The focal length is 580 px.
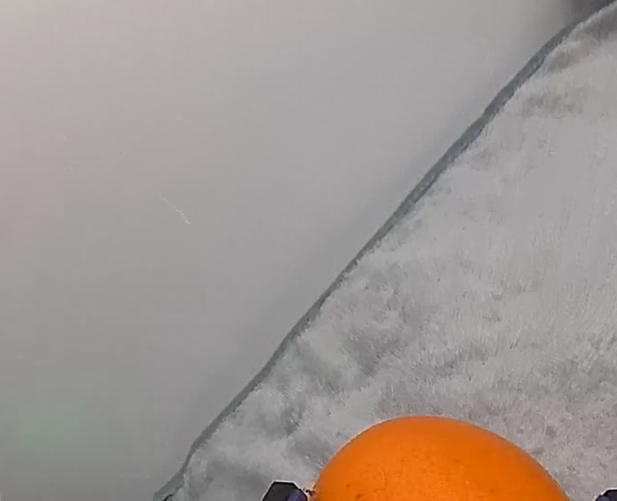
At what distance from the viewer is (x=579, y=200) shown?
0.713ft

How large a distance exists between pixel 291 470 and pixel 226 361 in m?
0.085

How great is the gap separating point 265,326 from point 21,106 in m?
0.170

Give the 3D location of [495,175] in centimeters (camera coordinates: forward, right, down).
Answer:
(26.4, 8.7, -3.7)

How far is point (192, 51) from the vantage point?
0.824 feet

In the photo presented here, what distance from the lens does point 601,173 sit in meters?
0.217

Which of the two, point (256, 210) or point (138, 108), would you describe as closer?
point (138, 108)

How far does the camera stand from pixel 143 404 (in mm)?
298

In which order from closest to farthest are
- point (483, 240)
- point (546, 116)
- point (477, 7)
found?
point (483, 240), point (546, 116), point (477, 7)

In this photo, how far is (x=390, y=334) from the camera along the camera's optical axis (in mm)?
245

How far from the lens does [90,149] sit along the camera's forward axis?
0.250m

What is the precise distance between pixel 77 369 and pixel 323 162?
0.163 metres

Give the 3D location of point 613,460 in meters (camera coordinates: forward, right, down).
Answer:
(0.144, 0.088, 0.061)

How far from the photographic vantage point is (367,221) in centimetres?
31.0

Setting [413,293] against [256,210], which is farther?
[256,210]

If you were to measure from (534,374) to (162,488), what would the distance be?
0.765 feet

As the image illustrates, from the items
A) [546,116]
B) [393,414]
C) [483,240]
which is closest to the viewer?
[393,414]

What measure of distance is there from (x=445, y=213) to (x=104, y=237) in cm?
16.3

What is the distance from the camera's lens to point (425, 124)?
302 mm

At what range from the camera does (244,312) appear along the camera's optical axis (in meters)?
0.301

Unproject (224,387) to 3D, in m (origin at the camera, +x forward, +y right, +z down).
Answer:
(0.310, -0.047, 0.073)

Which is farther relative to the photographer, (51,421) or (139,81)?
(51,421)

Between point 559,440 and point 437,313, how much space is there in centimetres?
8.3
